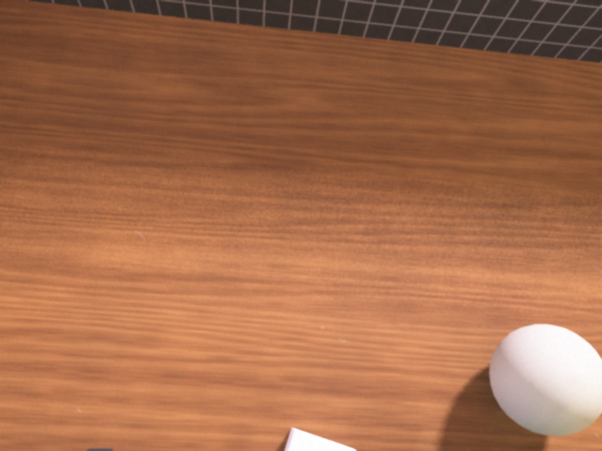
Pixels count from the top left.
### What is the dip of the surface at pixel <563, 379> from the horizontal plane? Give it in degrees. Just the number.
16

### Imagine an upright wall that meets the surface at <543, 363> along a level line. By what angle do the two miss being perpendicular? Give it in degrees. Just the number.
36

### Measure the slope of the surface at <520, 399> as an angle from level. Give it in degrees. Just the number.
64

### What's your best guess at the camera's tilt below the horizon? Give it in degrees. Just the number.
70

